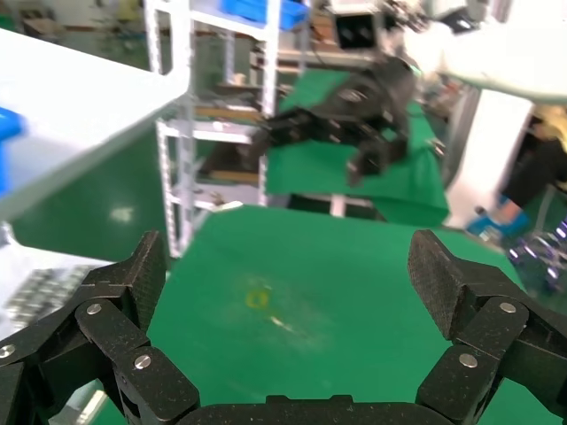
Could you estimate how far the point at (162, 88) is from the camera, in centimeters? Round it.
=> 54
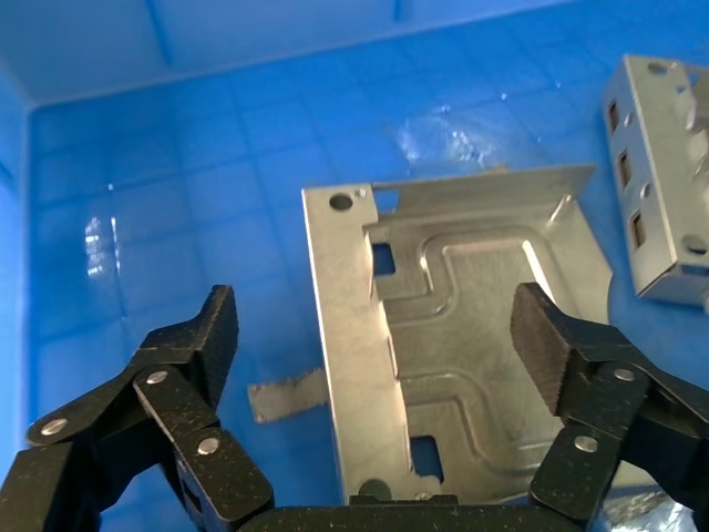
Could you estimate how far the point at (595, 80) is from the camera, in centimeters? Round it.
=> 29
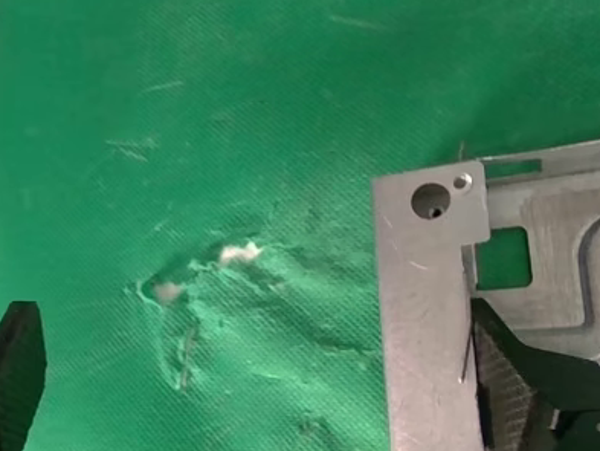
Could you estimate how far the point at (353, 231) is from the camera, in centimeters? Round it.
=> 19
